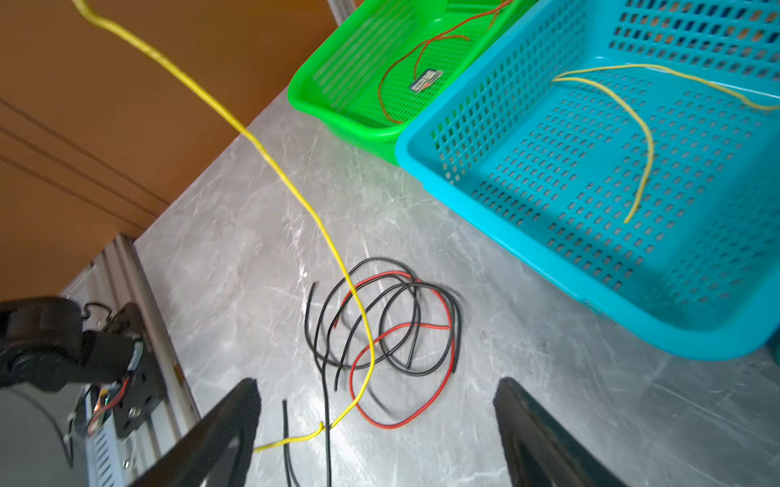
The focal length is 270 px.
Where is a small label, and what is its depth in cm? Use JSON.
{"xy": [432, 75], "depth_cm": 47.0}
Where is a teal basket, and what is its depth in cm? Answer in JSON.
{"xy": [526, 151], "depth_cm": 34.2}
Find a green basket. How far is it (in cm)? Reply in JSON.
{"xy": [334, 85], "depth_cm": 47.5}
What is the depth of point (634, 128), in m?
0.308
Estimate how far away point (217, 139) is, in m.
0.649
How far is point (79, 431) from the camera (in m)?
0.385
